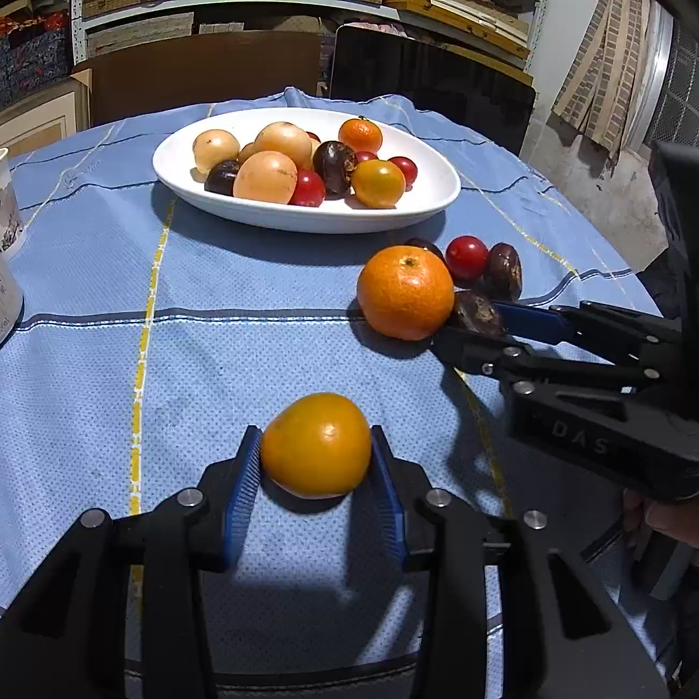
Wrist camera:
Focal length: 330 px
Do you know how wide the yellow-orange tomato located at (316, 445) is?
3.6 cm.
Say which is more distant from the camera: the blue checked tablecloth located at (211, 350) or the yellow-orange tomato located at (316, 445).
The blue checked tablecloth.
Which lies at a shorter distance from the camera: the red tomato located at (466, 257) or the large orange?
The large orange.
